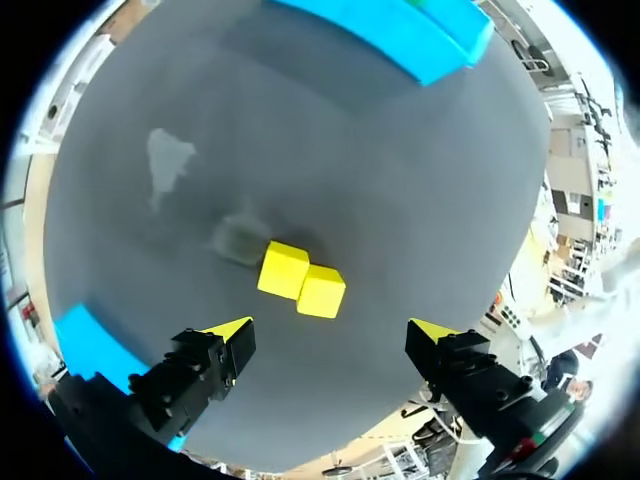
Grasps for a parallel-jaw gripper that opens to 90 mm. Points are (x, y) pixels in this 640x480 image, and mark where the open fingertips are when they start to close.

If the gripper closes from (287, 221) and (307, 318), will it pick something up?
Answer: Yes

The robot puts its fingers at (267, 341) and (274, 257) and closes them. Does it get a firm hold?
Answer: No

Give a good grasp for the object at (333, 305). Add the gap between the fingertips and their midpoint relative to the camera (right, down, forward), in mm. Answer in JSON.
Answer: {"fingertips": [[290, 308], [312, 239]], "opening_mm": 63, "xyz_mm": [-24, 25, 168]}

